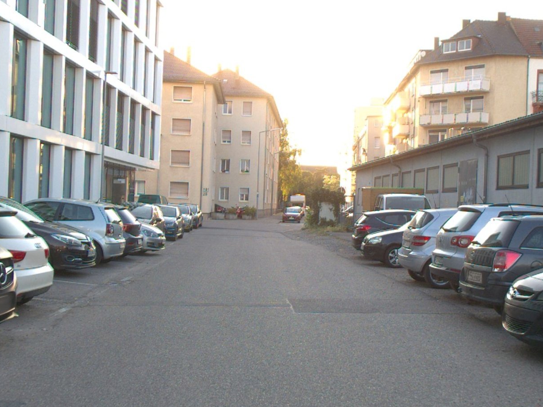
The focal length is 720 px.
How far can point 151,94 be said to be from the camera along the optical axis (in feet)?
148

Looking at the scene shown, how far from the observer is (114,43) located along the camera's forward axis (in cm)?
3685

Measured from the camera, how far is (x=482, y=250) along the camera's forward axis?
975 centimetres

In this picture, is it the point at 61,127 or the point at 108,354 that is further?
the point at 61,127

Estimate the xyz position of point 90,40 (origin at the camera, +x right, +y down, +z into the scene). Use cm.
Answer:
(-812, -698, 3240)

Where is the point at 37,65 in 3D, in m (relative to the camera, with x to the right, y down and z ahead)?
(-8.51, -4.78, 26.24)

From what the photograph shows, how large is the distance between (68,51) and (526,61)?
49.6m

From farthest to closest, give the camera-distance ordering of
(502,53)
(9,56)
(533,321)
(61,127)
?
(502,53)
(61,127)
(9,56)
(533,321)

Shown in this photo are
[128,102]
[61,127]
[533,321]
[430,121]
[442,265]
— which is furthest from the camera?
[430,121]

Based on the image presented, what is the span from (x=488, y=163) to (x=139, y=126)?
2392 centimetres

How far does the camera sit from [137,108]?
138 feet

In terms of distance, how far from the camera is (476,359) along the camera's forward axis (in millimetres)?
7302

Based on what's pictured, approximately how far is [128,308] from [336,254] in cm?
1328

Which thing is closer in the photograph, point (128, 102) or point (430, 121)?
point (128, 102)

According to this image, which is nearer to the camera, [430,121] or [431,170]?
[431,170]

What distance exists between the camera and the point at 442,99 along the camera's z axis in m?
70.8

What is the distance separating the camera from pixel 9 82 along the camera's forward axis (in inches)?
935

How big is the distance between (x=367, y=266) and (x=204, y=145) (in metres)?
48.2

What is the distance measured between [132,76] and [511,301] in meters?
36.8

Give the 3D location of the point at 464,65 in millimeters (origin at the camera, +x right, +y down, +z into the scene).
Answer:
(18436, -12587, 69026)

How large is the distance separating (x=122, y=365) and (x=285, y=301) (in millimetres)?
4975

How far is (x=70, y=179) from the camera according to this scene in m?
31.5

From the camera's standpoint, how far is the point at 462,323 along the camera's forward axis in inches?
381
